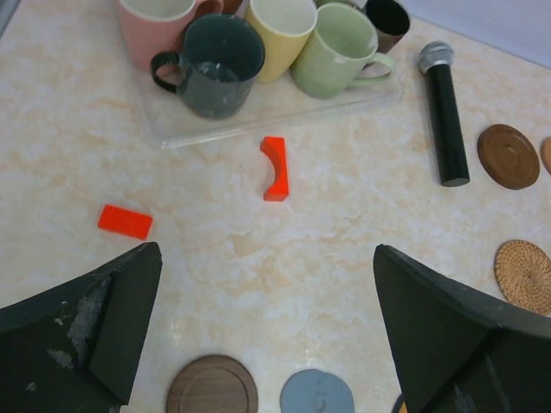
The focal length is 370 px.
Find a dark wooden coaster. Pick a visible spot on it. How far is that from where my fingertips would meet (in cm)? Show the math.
Where the fingertips would meet: at (264, 255), depth: about 14.9 cm
Dark wooden coaster: at (505, 150), depth: about 58.2 cm
Ahead = object depth - fingertip depth = 58.2 - 14.9 = 43.3 cm
Right of the fingertips: about 38.1 cm
Down from the fingertips: about -10.9 cm
Straight-line distance = sqrt(ahead^2 + right^2 + down^2) = sqrt(43.3^2 + 38.1^2 + (-10.9)^2) = 58.7 cm
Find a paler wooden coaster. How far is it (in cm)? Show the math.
Position in the image: (213, 385)
Opposite edges: (171, 384), (254, 384)
Size in pixels = 254 - 171 = 83 px
True size: about 8.2 cm
Depth = focal length * true size / size in pixels = 370 * 8.2 / 83 = 36.6 cm
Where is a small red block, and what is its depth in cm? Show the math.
Position in the image: (122, 221)
Opposite edges: (101, 215), (149, 229)
Size in pixels = sqrt((149 - 101)^2 + (229 - 215)^2) = 50 px
True size: about 5.1 cm
Depth = focal length * true size / size in pixels = 370 * 5.1 / 50 = 37.7 cm
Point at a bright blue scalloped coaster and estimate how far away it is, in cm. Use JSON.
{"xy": [315, 393], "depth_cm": 39.3}
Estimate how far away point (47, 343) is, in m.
0.07
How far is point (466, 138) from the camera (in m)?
0.57
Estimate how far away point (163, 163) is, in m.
0.43
